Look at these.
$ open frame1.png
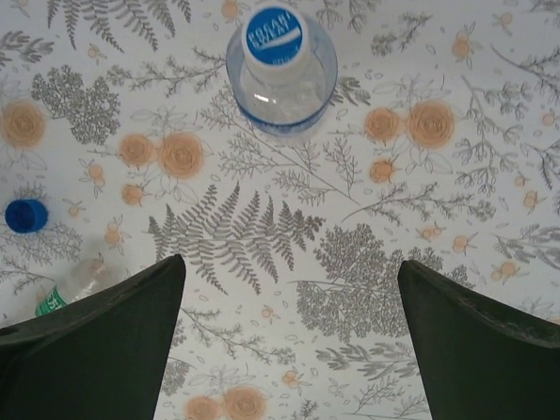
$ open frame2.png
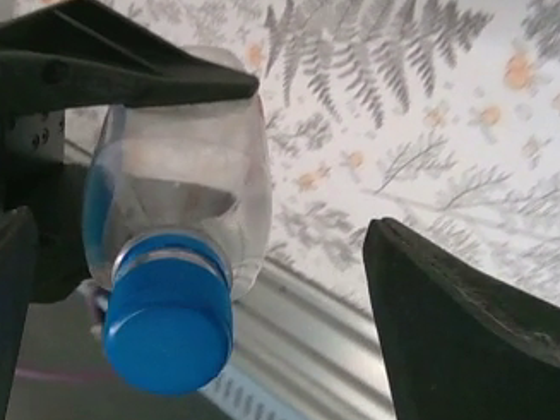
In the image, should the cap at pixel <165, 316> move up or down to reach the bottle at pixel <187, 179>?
up
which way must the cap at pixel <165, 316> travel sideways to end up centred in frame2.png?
right
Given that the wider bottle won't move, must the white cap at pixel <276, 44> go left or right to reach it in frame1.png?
left
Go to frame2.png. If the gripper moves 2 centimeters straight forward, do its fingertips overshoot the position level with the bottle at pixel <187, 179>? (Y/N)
N
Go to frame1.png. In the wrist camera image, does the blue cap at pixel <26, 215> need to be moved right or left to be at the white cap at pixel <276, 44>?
right
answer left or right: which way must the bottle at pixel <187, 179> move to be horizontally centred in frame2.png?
right
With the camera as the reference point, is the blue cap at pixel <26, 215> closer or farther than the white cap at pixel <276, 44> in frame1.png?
farther
